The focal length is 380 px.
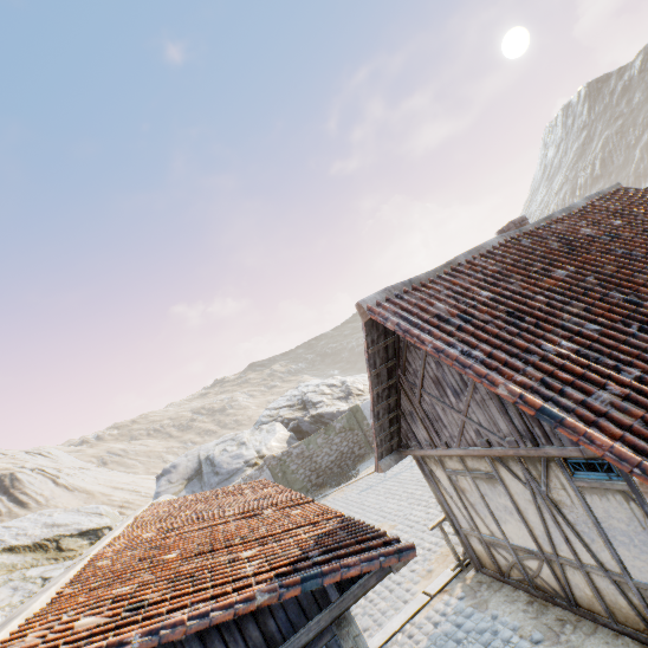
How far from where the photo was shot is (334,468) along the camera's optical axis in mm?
23299

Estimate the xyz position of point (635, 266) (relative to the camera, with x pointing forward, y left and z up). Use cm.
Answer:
(577, -489, 88)

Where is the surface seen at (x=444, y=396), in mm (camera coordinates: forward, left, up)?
(6152, -2005, -1226)

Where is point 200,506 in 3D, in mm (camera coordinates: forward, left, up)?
(10465, 3411, -5117)

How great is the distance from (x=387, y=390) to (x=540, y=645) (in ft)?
15.1

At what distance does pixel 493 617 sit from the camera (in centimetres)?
656

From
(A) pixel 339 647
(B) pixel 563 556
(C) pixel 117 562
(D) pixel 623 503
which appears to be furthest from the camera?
(C) pixel 117 562

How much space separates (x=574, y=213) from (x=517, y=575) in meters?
7.43

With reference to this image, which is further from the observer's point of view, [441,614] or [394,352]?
[441,614]

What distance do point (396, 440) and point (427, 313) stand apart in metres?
3.71

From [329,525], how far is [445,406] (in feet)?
8.82

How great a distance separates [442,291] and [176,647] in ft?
17.7

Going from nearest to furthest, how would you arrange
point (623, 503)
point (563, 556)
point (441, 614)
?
point (623, 503) < point (563, 556) < point (441, 614)

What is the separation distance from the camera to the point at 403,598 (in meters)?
8.43

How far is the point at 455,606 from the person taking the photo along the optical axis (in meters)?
7.34

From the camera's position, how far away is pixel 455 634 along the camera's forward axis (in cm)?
666

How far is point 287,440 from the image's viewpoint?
1038 inches

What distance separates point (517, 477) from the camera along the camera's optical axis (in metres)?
5.71

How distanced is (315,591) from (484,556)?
544 cm

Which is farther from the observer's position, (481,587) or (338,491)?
(338,491)

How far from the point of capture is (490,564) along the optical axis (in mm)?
7473

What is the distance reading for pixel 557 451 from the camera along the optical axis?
448cm

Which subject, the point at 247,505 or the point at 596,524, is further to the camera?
the point at 247,505
